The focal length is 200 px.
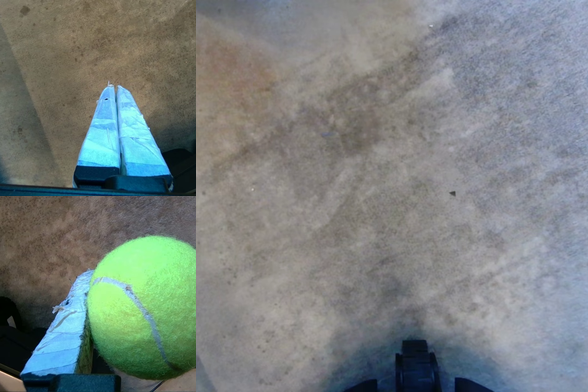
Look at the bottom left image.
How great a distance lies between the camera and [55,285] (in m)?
0.504

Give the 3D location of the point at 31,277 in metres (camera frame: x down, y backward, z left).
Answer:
(-0.039, -0.508, 0.152)

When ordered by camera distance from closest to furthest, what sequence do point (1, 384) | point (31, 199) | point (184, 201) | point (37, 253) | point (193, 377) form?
point (1, 384) → point (184, 201) → point (31, 199) → point (37, 253) → point (193, 377)

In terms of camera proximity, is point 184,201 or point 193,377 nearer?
point 184,201

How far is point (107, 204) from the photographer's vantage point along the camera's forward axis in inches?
16.45

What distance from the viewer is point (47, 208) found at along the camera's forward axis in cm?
44.4

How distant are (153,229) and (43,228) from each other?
0.237 metres

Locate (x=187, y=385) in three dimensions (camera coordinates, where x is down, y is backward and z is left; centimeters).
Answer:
(26.0, -54.3, -25.0)

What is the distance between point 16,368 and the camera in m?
0.309

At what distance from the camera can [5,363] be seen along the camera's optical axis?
0.305 meters

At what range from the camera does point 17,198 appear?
0.449 m

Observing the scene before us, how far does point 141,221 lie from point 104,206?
0.268ft

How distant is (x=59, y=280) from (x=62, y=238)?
9.7 centimetres

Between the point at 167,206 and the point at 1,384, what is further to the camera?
the point at 167,206

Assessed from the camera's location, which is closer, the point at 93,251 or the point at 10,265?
the point at 93,251

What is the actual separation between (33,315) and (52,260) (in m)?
0.156

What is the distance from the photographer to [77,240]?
0.456 m

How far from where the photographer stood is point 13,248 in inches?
19.27

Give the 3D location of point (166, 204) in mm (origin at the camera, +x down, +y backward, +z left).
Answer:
(-184, -395, -140)

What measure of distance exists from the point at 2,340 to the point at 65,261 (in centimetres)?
21.2

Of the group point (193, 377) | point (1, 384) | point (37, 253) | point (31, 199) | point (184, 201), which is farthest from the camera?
point (193, 377)

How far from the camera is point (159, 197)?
39.3 cm

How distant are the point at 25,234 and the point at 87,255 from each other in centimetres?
14.2
